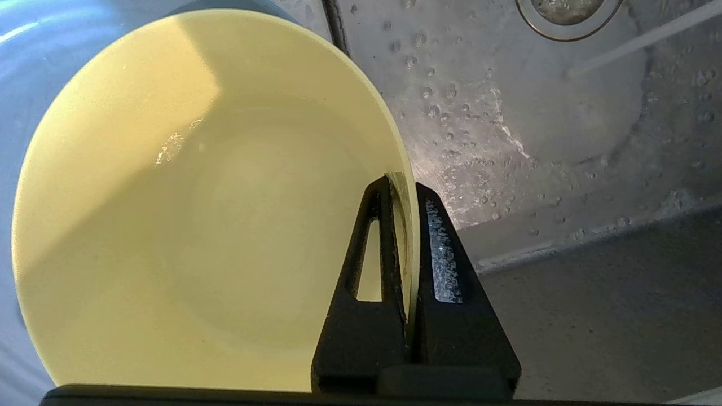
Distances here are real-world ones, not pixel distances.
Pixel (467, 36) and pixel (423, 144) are 0.114 metres apart.
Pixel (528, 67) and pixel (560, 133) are 0.077 metres apart.
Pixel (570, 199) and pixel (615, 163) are 0.061 metres apart.
